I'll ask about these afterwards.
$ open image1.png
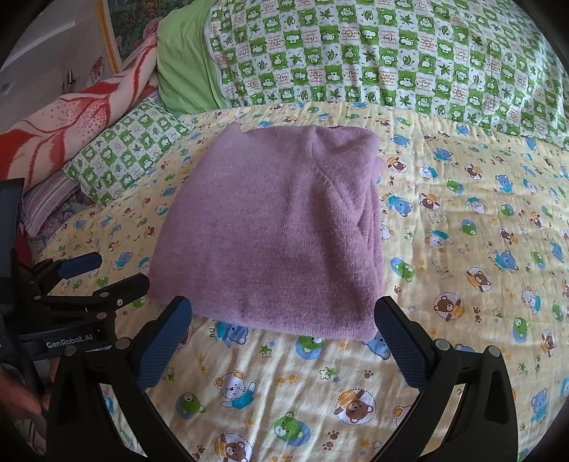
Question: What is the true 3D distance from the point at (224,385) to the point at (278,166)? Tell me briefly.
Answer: Straight line: 21.8 centimetres.

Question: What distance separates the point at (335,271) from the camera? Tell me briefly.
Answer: Estimated at 14.9 centimetres.

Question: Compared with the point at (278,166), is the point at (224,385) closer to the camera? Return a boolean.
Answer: true

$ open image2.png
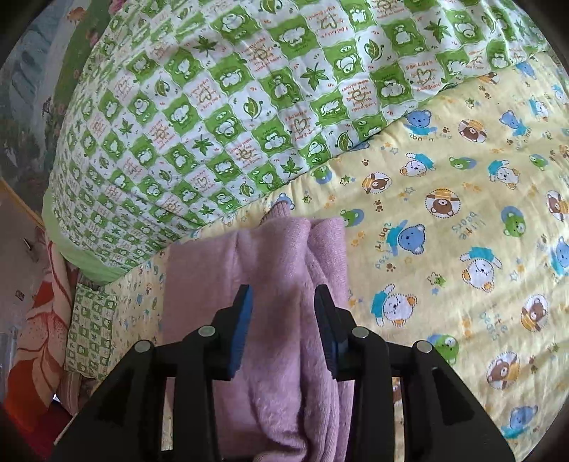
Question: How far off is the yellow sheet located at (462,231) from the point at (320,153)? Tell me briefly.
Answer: Estimated: 18.5 centimetres.

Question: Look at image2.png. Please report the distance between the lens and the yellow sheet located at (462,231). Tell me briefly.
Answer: Maybe 12.8 centimetres.

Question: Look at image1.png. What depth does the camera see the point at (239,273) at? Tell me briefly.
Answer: I'd estimate 17.0 centimetres.

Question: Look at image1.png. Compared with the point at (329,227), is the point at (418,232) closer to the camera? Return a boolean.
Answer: false

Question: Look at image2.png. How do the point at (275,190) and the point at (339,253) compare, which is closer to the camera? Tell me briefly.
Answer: That would be the point at (339,253).

